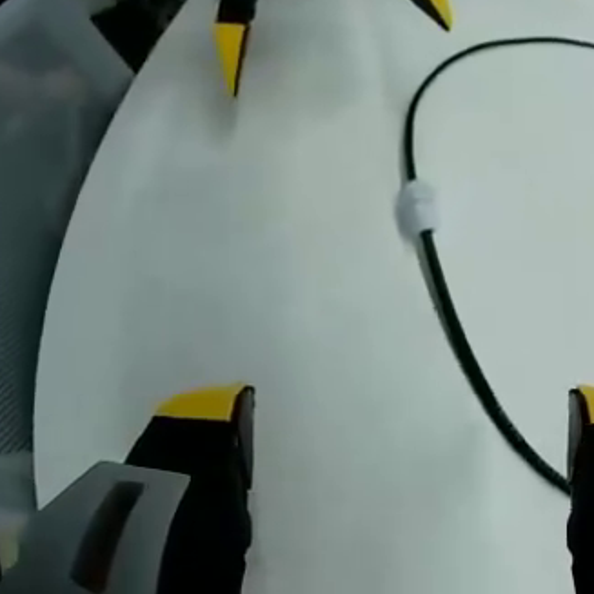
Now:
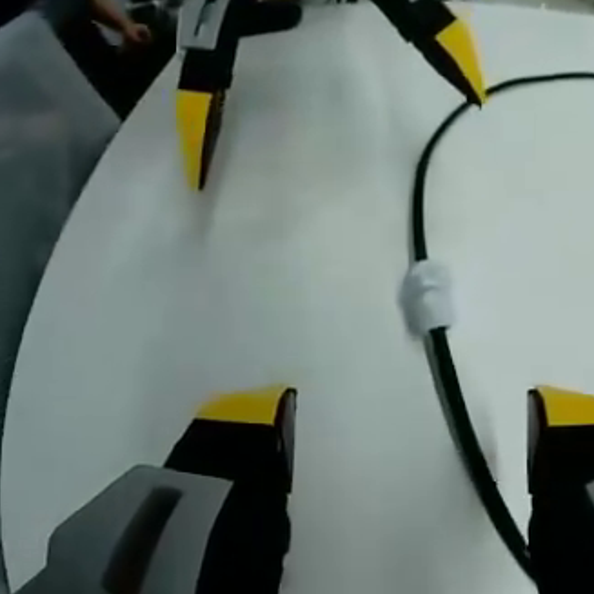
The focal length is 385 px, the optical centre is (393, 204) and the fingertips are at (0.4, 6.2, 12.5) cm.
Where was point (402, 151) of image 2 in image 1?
[394, 95]
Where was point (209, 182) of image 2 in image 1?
[237, 99]
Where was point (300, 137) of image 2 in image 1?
[303, 82]
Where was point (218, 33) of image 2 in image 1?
out of view
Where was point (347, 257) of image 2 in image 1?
[350, 178]
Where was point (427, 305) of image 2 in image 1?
[417, 212]
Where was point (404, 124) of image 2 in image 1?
[395, 75]
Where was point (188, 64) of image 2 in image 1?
[223, 3]
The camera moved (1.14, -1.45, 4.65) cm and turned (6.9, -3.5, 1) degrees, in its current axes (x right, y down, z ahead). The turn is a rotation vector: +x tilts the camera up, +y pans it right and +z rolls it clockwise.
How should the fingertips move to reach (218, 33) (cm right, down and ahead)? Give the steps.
Match in image 1: out of view, so can't triangulate
Estimated depth: about 16.7 cm
Right of the camera: about -8.9 cm
Down from the camera: about -8.7 cm
From the fingertips = (right, down, depth) - fingertips = (-8.9, -8.7, 16.7) - (0.4, 6.2, 12.5) = (-9.3, -14.9, 4.2) cm
If I closed now, would that point be between the fingertips? no
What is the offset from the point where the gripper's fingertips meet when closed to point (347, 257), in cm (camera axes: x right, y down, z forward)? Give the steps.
Match in image 1: (350, 178)
Lens distortion: small
Without the rotation = (350, 178) rotated by (-6.9, 3.5, -1) degrees = (374, 225)
Parallax in y = 225 - 257 = -32 px
Pixels from centre = 225 - 204 = 21 px
Depth = (focal length * move down - pixels from centre * move ahead) / parallax = (385 * (-1.45) - 21 * 4.65) / (-32) = (-558.25 - 97.65) / (-32) = -655.9 / (-32) = 20.5 cm
Right of the camera = (x - centre x) * depth / focal length = (347 - 393) * 20.5 / 385 = -2.4 cm
Down from the camera = (y - centre y) * depth / focal length = (257 - 204) * 20.5 / 385 = 2.8 cm
From the fingertips = (right, down, depth) - fingertips = (-2.4, 2.8, 20.5) - (0.4, 6.2, 12.5) = (-2.8, -3.4, 8.0) cm
If I closed now, would that point be between the fingertips? no
